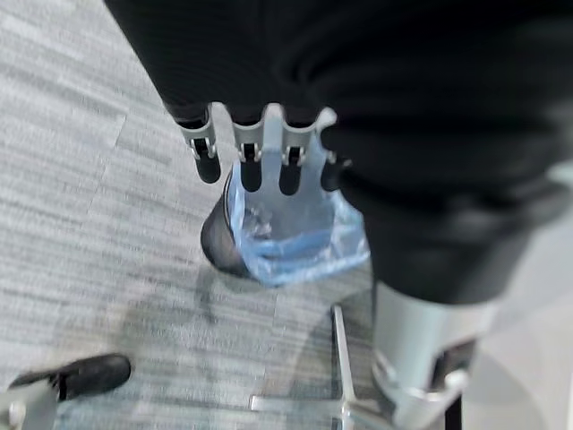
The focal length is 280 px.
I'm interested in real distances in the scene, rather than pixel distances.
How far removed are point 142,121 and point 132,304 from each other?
1.194 ft

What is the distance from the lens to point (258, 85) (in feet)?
0.232

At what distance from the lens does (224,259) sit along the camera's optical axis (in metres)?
0.543

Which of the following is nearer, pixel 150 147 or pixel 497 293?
pixel 497 293

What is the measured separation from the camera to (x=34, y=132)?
497 mm

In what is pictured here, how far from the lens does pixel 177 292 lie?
1.780 feet

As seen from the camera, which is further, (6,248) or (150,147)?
(150,147)

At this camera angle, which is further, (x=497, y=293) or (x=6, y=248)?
(x=6, y=248)

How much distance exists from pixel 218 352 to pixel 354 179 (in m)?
0.577

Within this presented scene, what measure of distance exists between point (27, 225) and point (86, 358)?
24.6cm

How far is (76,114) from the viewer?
52.9 cm

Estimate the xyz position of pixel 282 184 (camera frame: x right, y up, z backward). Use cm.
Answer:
(-0.6, 2.9, -17.6)

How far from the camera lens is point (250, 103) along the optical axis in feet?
0.261

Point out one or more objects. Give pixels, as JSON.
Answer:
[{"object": "blue bag", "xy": [295, 243]}]

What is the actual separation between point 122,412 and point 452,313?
604 millimetres

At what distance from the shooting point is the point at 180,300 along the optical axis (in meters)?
0.542

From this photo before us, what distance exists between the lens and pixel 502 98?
40mm

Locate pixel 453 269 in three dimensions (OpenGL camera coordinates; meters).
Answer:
(0.033, -0.008, -0.057)
